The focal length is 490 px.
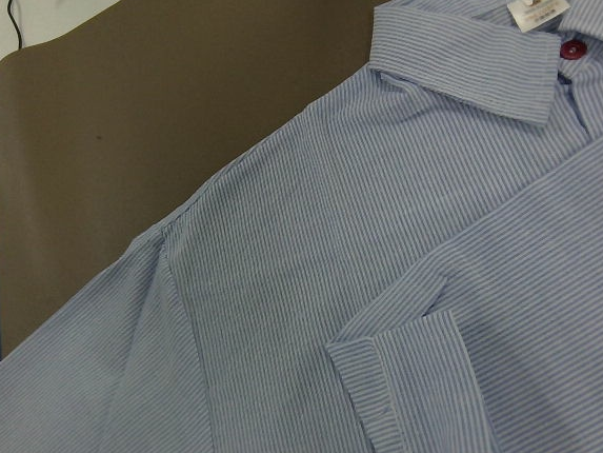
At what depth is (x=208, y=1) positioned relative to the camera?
1.222 ft

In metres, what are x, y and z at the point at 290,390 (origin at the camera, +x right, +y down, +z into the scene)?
(-0.006, 0.093, 0.276)

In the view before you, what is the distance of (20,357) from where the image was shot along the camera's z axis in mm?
351

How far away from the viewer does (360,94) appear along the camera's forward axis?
30.6 centimetres

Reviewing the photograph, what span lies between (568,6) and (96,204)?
0.332 m

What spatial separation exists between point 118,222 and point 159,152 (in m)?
0.059

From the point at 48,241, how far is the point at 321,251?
22.2cm

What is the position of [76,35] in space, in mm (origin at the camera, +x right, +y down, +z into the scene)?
(-194, -164, 418)

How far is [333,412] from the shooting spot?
0.265 m

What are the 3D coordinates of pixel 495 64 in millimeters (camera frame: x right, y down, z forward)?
(109, -91, 276)

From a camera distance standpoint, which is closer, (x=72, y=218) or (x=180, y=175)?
(x=180, y=175)

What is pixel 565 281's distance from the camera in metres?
0.237

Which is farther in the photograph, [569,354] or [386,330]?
[386,330]

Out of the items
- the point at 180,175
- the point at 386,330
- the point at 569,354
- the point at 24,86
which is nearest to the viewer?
the point at 569,354

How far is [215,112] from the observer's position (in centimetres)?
34.5

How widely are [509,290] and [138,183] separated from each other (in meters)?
0.257

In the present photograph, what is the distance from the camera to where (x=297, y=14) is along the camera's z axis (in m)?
0.340

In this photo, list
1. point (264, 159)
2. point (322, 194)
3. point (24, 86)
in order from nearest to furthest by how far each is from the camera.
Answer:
point (322, 194)
point (264, 159)
point (24, 86)

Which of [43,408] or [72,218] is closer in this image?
[43,408]

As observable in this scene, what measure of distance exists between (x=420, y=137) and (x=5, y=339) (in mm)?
334

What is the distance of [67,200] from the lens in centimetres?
37.5

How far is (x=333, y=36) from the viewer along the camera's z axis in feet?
1.066

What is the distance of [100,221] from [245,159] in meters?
0.124
